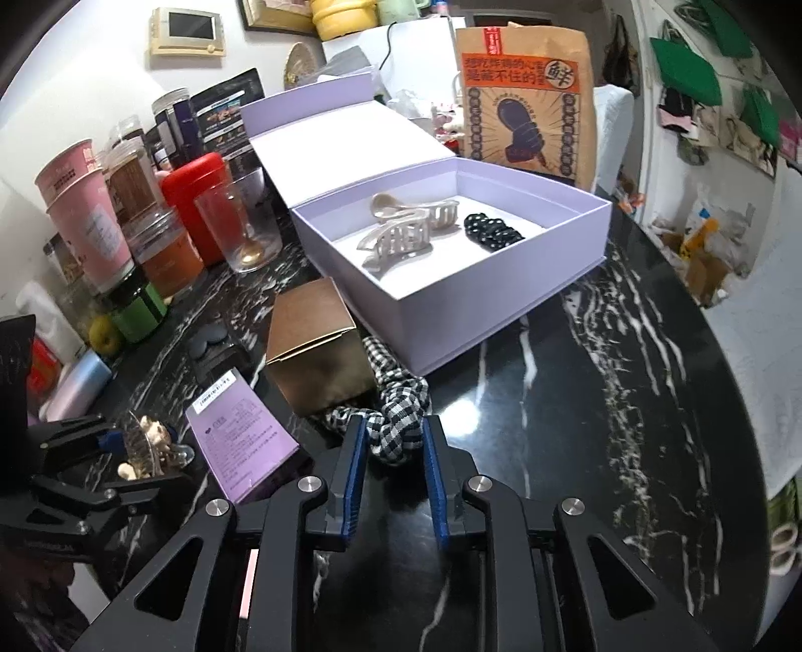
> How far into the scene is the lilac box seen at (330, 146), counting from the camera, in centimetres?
32.5 centimetres
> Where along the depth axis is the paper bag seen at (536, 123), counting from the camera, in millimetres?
241 millimetres
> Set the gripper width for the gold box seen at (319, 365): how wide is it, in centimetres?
4.3 centimetres
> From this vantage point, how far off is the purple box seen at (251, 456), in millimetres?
138 millimetres
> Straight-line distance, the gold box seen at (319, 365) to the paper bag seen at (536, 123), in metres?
0.320 metres
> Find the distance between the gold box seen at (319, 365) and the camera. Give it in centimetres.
13.1 centimetres
